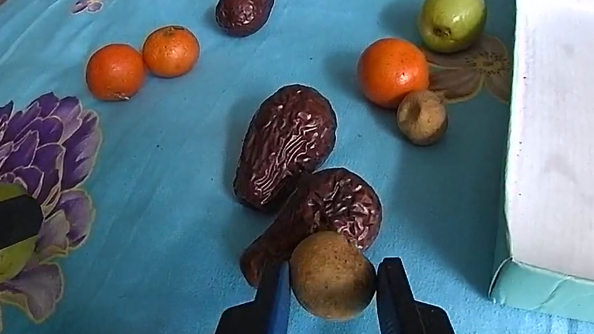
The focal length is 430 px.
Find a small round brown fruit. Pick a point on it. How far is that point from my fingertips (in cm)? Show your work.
Where the fingertips would meet: pixel (331, 279), depth ≈ 12.9 cm
Small round brown fruit: pixel (332, 274), depth ≈ 11.5 cm
Ahead = object depth - fingertip depth = 11.5 - 12.9 = -1.4 cm
Right of the fingertips ≈ 0.0 cm
Down from the fingertips ≈ -0.5 cm
Total distance = sqrt(ahead^2 + right^2 + down^2) = sqrt((-1.4)^2 + 0.0^2 + (-0.5)^2) = 1.5 cm
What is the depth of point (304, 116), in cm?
17.5
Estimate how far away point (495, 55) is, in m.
0.23
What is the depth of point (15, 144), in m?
0.23
